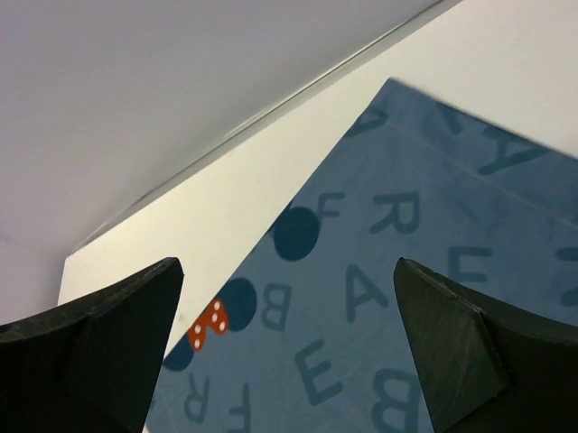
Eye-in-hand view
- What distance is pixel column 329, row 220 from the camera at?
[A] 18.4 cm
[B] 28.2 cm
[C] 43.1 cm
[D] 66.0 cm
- C
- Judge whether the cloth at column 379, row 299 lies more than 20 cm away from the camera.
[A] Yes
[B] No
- A
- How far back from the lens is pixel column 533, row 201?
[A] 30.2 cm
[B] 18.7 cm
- A
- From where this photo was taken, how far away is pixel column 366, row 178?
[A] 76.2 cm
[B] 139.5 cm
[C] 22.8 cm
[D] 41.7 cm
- D
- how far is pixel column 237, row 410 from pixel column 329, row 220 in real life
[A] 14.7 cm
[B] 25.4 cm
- B
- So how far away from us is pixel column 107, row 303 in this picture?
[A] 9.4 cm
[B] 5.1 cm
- A
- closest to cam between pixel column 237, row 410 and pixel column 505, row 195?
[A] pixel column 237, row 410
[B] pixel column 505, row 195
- B
